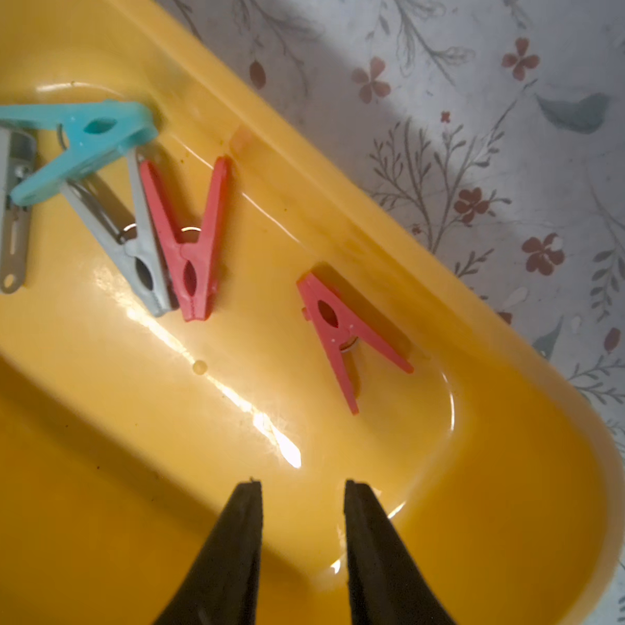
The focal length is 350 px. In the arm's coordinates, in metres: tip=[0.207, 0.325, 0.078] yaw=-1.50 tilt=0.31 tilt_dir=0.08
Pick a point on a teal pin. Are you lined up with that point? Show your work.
Teal pin: pixel (77, 146)
Spot straight below the gripper: (304, 408)
Gap right in the image ≈ -0.078 m
Gap up in the image ≈ 0.096 m
Image right, in the arm's axes = (cos(yaw), sin(yaw)) = (cos(-1.50), sin(-1.50)) = (0.071, -0.997)
Image up, in the arm's axes = (-sin(yaw), cos(yaw)) = (0.997, 0.071)
Move = gap right × image right + gap up × image up = -0.078 × (0.071, -0.997) + 0.096 × (0.997, 0.071) = (0.090, 0.085) m
Target = tip + move = (0.207, 0.325) + (0.090, 0.085) = (0.297, 0.410) m
Distance to move = √(0.090² + 0.085²) = 0.124 m
Lined up (within 0.02 m)? 0.124 ≥ 0.02, so no
